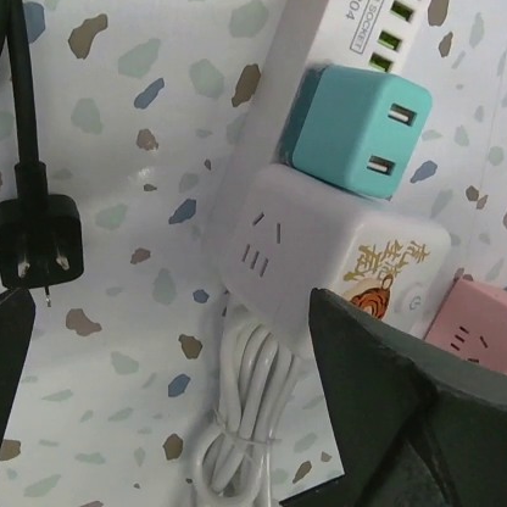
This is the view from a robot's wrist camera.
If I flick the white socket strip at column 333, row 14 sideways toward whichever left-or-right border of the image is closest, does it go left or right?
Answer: Right.
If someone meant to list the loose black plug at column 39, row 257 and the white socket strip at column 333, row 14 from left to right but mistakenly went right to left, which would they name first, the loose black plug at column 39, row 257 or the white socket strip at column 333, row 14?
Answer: The white socket strip.
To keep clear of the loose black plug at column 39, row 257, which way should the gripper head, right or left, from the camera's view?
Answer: Right.
